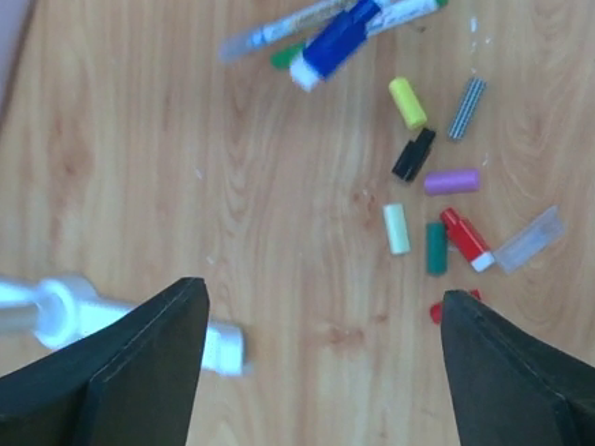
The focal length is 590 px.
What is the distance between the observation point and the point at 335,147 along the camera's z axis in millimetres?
385

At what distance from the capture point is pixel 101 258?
0.498m

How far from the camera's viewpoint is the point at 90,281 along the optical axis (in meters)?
0.506

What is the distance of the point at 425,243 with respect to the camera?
357 mm

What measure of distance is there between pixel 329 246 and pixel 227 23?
177mm

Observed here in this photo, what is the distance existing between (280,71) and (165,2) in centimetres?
12.0

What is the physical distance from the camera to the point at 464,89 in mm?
339

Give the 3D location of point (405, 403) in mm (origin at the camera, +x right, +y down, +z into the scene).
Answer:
(69, 113, 368)

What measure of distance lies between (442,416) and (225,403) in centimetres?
16.5

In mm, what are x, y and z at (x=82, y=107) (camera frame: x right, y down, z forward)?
(-180, -98, 503)

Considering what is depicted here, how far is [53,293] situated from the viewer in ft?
1.601

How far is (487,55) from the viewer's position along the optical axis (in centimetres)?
33.4

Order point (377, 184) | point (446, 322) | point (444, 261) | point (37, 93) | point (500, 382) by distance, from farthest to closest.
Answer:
point (37, 93) → point (377, 184) → point (444, 261) → point (446, 322) → point (500, 382)

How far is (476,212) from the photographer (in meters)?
0.341

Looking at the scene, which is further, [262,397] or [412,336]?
[262,397]

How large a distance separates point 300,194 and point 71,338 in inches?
9.17

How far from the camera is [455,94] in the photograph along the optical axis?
34.4cm

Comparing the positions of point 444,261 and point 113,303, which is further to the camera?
point 113,303

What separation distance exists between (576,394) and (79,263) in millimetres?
488

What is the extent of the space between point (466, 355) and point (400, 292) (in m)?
0.247

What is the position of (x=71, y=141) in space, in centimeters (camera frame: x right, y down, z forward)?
(-19.2, -7.0, 51.1)

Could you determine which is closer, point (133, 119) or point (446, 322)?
point (446, 322)

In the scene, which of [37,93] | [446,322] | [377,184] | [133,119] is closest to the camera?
[446,322]
